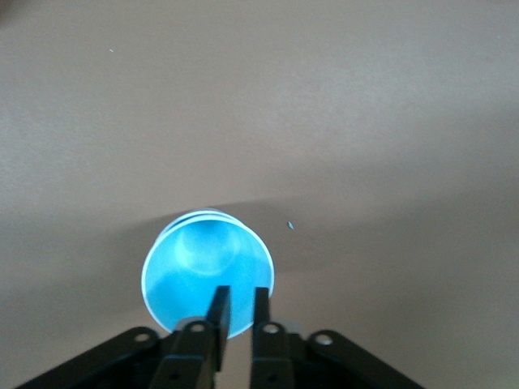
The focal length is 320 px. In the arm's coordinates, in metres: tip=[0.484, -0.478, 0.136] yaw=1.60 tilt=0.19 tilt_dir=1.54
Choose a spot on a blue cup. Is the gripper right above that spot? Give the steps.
Blue cup: pixel (206, 250)
Where the gripper would land: (226, 257)
Offset right in the image: about -0.018 m
Offset up in the image: about 0.006 m
Image right, in the arm's axes = (cos(yaw), sin(yaw)) = (cos(1.60), sin(1.60)) = (-0.029, 1.000)
Image up, in the arm's axes = (-sin(yaw), cos(yaw)) = (-1.000, -0.029)
Move = offset right * image right + offset up * image up = -0.018 * (-0.029, 1.000) + 0.006 * (-1.000, -0.029) = (-0.005, -0.018) m
Goal = tip + move = (0.484, -0.478) + (-0.005, -0.018) = (0.479, -0.496) m
Distance to move = sqrt((-0.005)^2 + (-0.018)^2) = 0.019 m
Lined up (within 0.02 m)? 0.019 < 0.02, so yes
